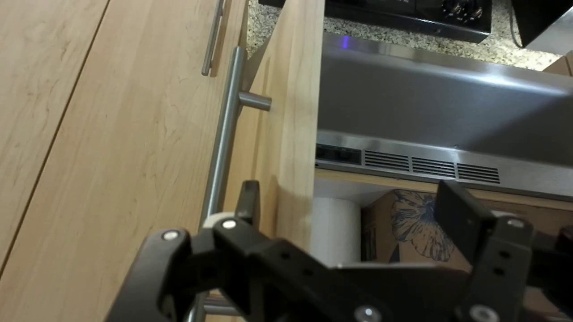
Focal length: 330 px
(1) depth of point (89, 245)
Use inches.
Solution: approximately 18.2 inches
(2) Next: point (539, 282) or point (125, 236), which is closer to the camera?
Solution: point (539, 282)
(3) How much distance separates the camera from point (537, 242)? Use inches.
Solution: approximately 4.4 inches
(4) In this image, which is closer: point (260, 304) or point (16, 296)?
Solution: point (260, 304)
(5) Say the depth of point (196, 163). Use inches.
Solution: approximately 20.8 inches
